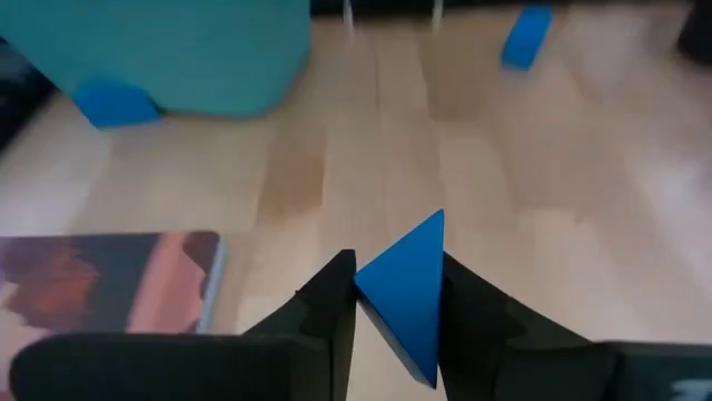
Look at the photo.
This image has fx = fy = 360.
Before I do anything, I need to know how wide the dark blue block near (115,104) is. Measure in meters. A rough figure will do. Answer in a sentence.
The real-world width of the dark blue block near (115,104) is close to 0.04 meters.
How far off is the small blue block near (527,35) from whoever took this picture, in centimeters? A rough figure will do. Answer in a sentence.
The small blue block near (527,35) lies at roughly 34 centimeters from the camera.
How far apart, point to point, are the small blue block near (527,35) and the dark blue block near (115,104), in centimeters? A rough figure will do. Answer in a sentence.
The distance separating the small blue block near (527,35) and the dark blue block near (115,104) is roughly 39 centimeters.
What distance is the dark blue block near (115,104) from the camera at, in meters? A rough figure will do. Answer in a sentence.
From the lens, the dark blue block near (115,104) is about 0.32 meters away.
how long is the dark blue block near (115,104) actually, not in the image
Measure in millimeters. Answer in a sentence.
The estimated length of the dark blue block near (115,104) is 63 millimeters.
